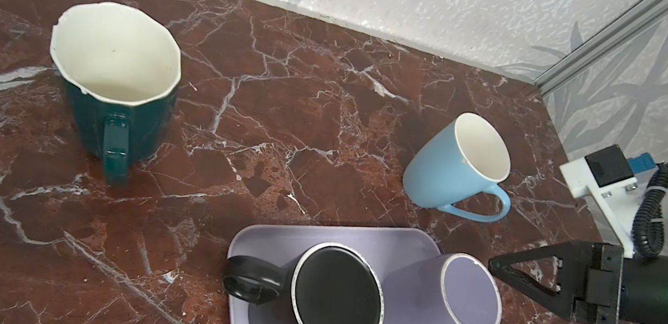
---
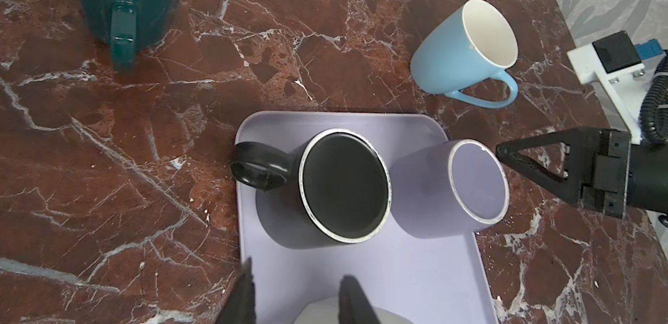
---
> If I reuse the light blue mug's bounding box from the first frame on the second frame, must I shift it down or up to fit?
up
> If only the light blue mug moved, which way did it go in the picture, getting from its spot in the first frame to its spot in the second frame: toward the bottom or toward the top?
toward the top
